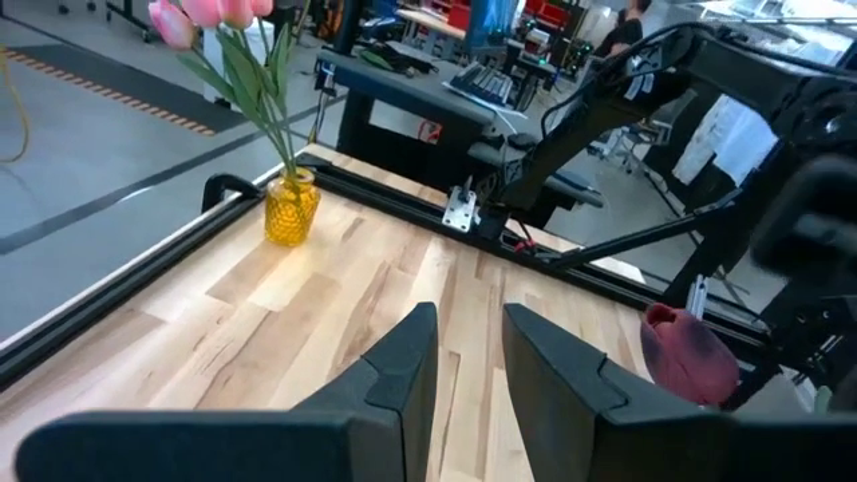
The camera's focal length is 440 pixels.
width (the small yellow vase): 2.7 inches
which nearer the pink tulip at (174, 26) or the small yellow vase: The pink tulip
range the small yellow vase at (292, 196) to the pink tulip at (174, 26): 9.2 inches
